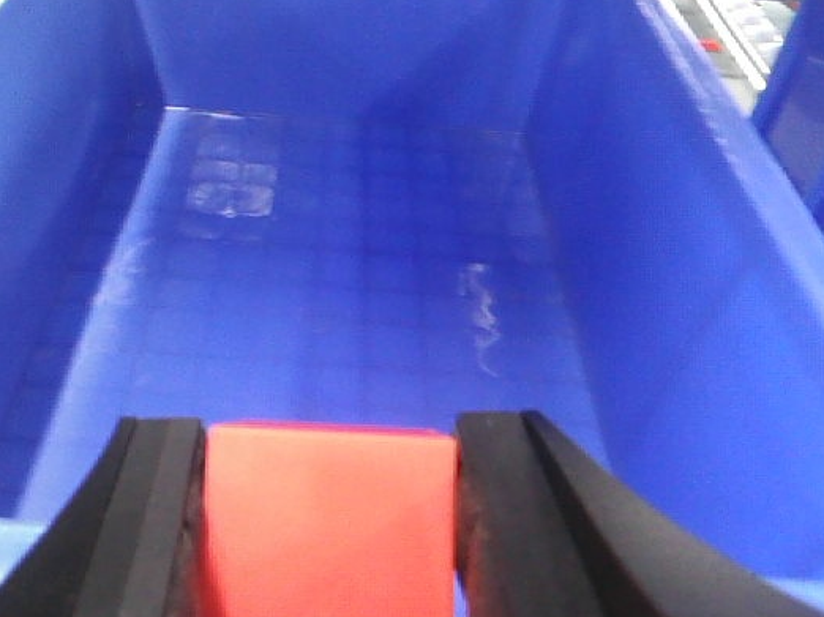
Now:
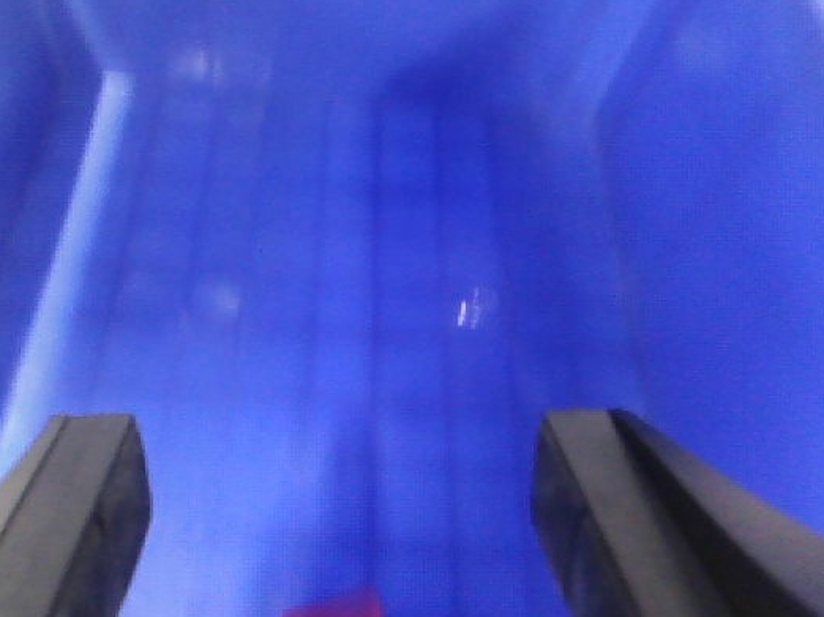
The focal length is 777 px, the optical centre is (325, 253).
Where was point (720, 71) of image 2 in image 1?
[588, 58]
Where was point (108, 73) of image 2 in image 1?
[169, 98]
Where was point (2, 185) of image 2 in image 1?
[97, 145]
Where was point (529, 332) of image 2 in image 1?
[475, 251]
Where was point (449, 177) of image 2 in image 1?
[416, 164]
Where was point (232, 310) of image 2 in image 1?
[258, 232]
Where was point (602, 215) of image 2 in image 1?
[529, 189]
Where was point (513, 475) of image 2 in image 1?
[462, 329]
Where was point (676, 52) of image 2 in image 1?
[566, 62]
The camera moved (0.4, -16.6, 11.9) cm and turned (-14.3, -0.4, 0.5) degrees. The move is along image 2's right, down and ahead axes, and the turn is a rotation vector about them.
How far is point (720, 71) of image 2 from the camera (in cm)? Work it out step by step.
In image 1: (588, 58)
Lens distortion: small
Corrected for the turn = (588, 58) rotated by (14.3, 0.4, -0.5) degrees = (619, -170)
Disparity in y = -170 - 71 = -241 px
Pixels from centre = -170 - 253 = -423 px
Depth = (focal length · move down - pixels from centre · move ahead) / disparity = (777 · (-16.6) - (-423) · 11.9) / (-241) = (-12898.2 - (-5033.7)) / (-241) = -7864.5 / (-241) = 32.6 cm
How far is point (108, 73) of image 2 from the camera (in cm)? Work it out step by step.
In image 1: (169, 98)
Lens distortion: small
Corrected for the turn = (169, 98) rotated by (14.3, 0.4, -0.5) degrees = (159, -117)
Disparity in y = -117 - 73 = -190 px
Pixels from centre = -117 - 253 = -370 px
Depth = (focal length · move down - pixels from centre · move ahead) / disparity = (777 · (-16.6) - (-370) · 11.9) / (-190) = (-12898.2 - (-4403)) / (-190) = -8495.2 / (-190) = 44.7 cm
